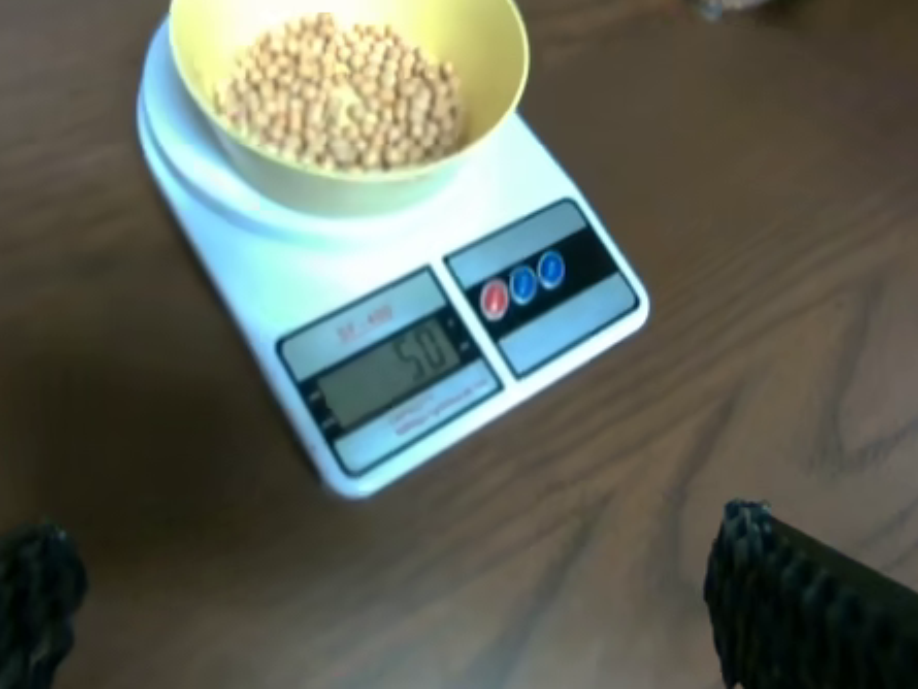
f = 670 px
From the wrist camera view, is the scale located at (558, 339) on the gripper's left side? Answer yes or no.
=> No.
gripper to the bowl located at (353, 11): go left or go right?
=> Left.
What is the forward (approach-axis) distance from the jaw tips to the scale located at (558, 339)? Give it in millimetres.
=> 162 millimetres.
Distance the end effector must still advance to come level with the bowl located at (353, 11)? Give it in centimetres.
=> 23.0 centimetres.
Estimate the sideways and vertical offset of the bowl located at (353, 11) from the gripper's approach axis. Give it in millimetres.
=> Left 18 millimetres, up 65 millimetres.
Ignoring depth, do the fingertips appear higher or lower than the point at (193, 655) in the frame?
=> Higher.
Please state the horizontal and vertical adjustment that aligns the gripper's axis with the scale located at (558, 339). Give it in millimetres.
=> Right 63 millimetres, down 50 millimetres.
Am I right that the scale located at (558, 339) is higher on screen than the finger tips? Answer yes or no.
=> Yes.
